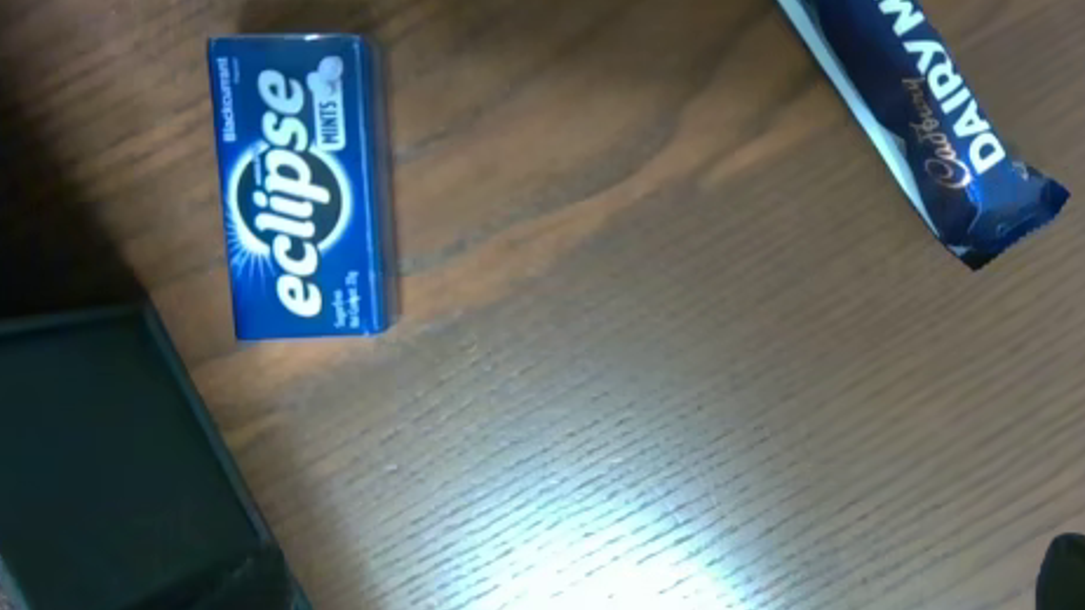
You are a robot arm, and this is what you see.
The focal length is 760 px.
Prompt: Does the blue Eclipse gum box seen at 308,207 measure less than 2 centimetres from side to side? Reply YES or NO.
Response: NO

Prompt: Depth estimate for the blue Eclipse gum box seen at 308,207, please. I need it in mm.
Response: 195 millimetres

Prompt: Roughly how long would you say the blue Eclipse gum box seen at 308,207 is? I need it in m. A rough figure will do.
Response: 0.08 metres

